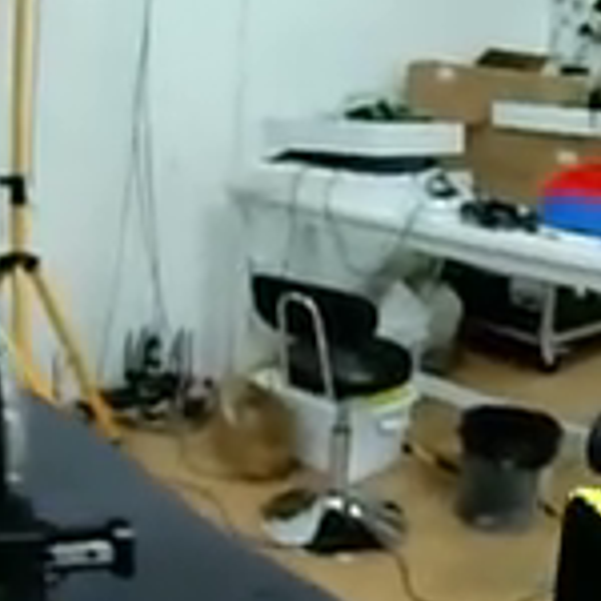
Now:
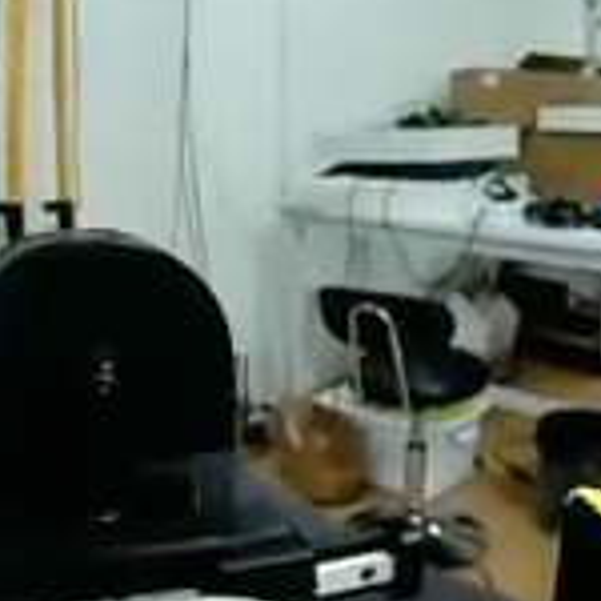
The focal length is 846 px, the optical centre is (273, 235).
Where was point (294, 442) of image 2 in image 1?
[229, 419]
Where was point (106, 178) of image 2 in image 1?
[60, 153]
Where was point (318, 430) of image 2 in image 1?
[252, 408]
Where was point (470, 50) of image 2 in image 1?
[430, 42]
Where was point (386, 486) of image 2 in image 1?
[313, 467]
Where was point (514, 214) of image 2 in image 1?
[450, 212]
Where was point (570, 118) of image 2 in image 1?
[525, 116]
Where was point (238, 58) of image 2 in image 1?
[197, 40]
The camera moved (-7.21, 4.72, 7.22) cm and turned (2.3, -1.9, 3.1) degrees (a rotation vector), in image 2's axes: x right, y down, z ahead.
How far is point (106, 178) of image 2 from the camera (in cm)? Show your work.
Same point in image 1: (60, 153)
Lens distortion: too large to triangulate
Estimated depth: about 223.8 cm
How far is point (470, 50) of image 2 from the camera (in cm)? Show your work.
Same point in image 1: (430, 42)
Lens distortion: too large to triangulate
Estimated depth: about 299.4 cm
